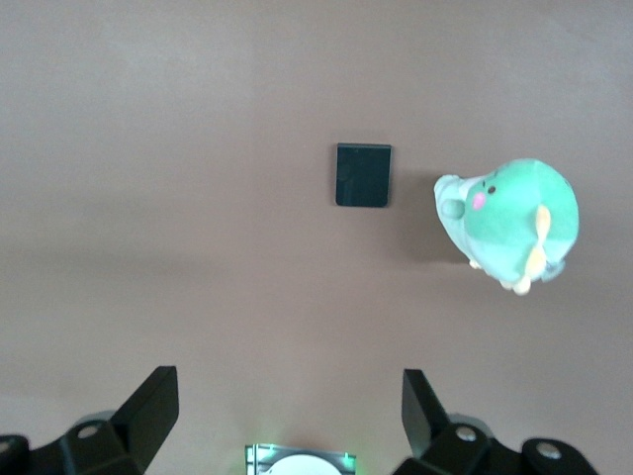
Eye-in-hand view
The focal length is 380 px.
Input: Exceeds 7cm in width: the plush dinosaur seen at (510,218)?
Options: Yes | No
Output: Yes
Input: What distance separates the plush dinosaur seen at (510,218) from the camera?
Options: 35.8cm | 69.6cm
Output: 35.8cm
